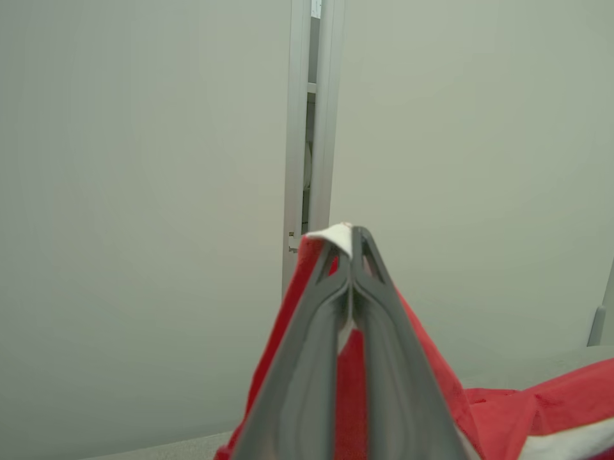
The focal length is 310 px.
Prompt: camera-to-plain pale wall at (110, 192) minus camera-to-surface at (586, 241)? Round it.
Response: -31 cm

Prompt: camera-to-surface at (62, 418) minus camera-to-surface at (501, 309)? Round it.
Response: -22 cm

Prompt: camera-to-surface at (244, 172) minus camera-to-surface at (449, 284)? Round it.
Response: -17 cm

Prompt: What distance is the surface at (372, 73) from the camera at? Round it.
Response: 52 cm

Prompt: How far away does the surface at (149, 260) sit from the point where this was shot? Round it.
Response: 50 cm

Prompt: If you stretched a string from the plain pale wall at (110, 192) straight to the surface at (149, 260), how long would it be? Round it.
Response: 11 cm

